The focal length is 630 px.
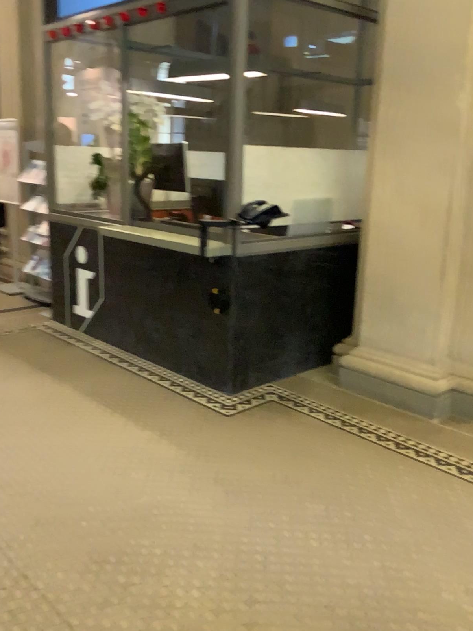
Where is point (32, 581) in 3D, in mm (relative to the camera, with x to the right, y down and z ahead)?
(-735, 957, 2265)

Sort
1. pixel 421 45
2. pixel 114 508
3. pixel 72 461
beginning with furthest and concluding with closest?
1. pixel 421 45
2. pixel 72 461
3. pixel 114 508

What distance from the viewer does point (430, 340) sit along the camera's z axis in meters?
3.84

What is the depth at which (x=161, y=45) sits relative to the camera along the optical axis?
4.47 metres

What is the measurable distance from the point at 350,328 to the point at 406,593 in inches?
103

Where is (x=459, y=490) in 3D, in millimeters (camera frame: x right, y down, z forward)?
(1046, 820, 2962)

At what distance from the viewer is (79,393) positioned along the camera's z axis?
158 inches

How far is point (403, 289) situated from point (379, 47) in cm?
148

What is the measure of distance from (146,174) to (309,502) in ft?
9.74

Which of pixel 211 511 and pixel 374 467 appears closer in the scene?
pixel 211 511

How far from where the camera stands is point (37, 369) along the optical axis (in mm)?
4382

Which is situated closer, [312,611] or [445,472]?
[312,611]

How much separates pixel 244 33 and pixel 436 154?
4.29 feet

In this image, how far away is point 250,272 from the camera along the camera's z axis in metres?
4.01

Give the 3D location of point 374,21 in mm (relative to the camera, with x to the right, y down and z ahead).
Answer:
(843, -1801, 3791)

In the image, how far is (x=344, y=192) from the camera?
4.58 meters

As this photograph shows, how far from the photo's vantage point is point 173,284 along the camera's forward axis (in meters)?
4.31

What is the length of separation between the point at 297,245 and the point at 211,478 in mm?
1825

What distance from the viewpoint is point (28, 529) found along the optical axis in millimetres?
2567

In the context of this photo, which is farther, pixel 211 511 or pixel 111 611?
pixel 211 511

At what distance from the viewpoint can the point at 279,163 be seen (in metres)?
4.04

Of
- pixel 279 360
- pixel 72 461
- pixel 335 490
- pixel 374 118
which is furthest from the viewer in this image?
pixel 279 360

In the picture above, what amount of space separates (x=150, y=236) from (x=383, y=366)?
68.1 inches
